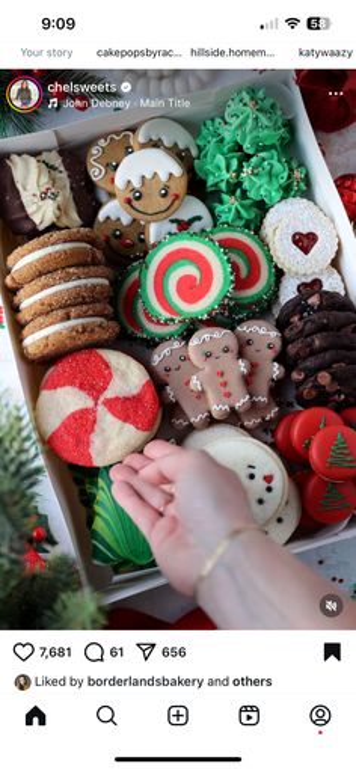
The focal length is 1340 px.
In this picture, how far from the camera is the green round cookie at pixel x=115, y=530? (Unit: centimeters)

88.3 cm

From the camera, how far is the red and white peppermint swirl cookie at pixel x=97, y=407? (Unit: centimeters)

90.1 cm

What is the distance between the camera and the white frosted round cookie at pixel x=254, y=472? (Unit: centimeters)

88.8 cm

The cookie with white icing piping at pixel x=53, y=255 is how far from the gingerbread girl cookie at pixel x=261, y=368? (Unit: centimeters)

16.5 cm

Depth to the cookie with white icing piping at pixel x=53, y=255, please. (Unit: centimeters)

89.7 cm

Where along the depth axis is the gingerbread girl cookie at pixel x=261, y=368, counting from the camera? (Unit: centimeters)

93.7 cm

The green round cookie at pixel x=115, y=530 from the spot at x=227, y=487, distance? (Unit: centimeters)

10.7 cm

